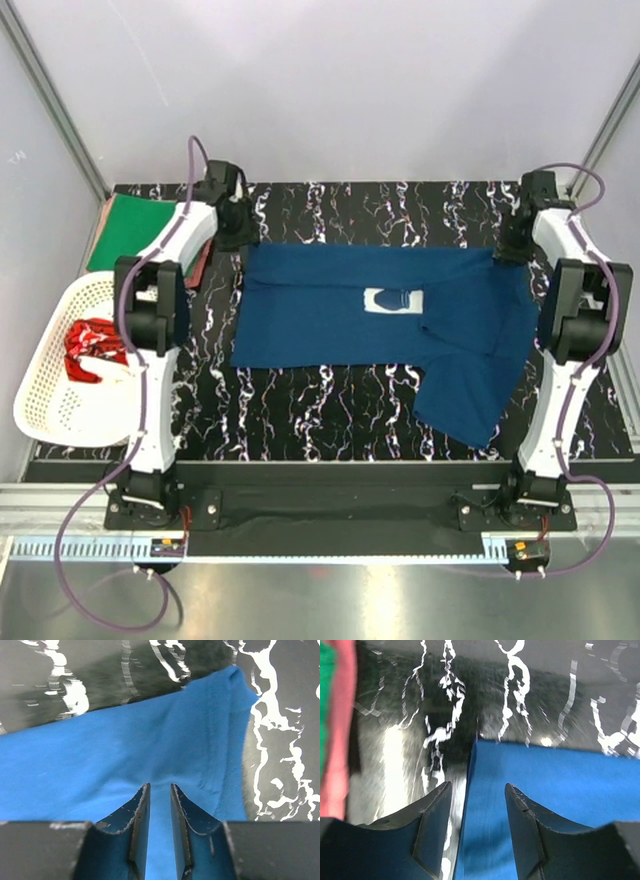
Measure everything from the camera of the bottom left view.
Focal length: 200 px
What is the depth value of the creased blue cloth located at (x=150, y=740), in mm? Around 168 millimetres
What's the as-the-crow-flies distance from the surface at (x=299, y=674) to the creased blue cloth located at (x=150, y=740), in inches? Around 4.8 inches
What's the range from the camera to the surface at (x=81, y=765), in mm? Around 182 millimetres
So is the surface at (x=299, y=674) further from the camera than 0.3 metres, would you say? Nope
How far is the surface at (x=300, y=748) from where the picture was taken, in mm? Around 159 millimetres
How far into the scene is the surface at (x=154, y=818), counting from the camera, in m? Around 0.192 metres
